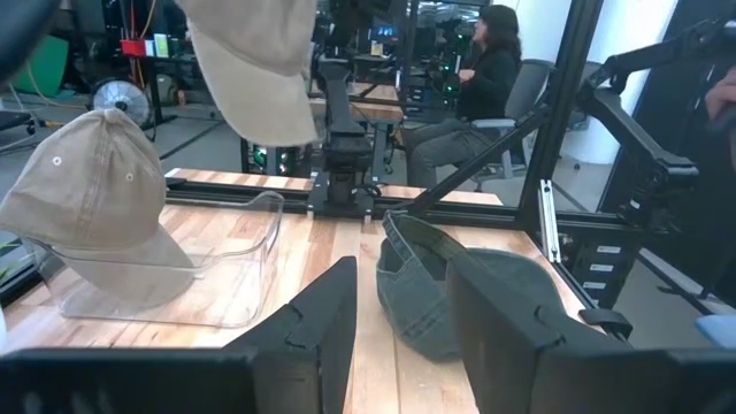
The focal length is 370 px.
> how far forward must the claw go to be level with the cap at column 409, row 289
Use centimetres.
24.2 cm
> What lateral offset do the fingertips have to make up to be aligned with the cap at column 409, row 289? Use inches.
1.2 in right
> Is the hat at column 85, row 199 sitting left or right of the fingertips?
Left
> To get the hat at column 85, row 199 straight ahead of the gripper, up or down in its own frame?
Down
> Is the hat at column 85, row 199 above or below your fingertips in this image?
Above
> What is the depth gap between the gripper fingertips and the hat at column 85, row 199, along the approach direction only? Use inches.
9.8 in
